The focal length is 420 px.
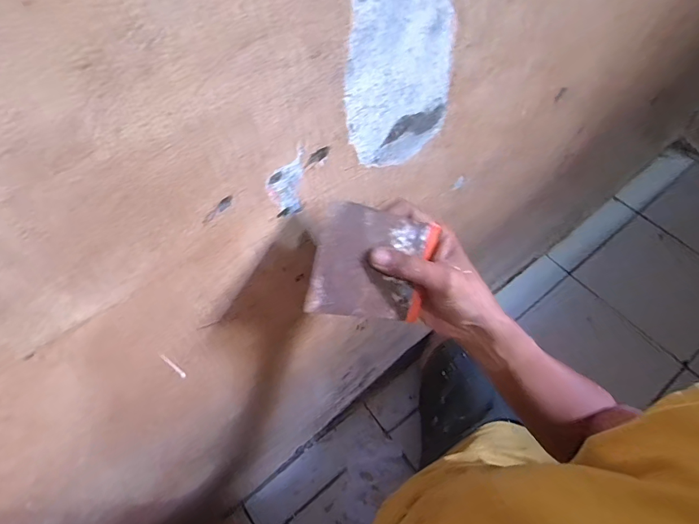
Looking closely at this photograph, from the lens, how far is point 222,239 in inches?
10.01

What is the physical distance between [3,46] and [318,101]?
13.7 centimetres

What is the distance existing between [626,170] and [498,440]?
0.907 m

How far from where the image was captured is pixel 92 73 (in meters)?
0.149

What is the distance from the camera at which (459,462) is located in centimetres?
53.5

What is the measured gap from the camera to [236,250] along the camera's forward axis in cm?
27.1

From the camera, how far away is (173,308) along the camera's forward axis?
0.270 meters

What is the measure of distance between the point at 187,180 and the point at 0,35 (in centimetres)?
9.0

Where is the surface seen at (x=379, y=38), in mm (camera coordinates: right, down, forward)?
(16, -123, 229)

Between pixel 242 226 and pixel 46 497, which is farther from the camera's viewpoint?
pixel 46 497

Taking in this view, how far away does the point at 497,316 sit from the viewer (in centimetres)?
33.2

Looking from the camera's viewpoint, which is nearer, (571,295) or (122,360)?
(122,360)

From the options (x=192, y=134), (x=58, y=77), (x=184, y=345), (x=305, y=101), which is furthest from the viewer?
(x=184, y=345)

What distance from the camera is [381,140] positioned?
0.966ft

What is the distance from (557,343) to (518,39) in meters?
1.093

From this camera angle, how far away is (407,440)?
86.2 centimetres

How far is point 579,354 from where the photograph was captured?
46.41 inches

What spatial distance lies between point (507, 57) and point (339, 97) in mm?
166

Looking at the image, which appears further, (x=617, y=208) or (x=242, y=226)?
(x=617, y=208)

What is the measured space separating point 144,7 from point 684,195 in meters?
1.327

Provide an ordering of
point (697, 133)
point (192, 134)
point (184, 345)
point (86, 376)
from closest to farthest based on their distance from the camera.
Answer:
point (192, 134) < point (86, 376) < point (184, 345) < point (697, 133)

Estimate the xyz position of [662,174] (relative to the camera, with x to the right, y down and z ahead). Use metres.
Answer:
(0.822, -0.229, 1.092)

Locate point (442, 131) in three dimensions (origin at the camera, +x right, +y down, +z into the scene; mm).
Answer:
(76, -106, 340)
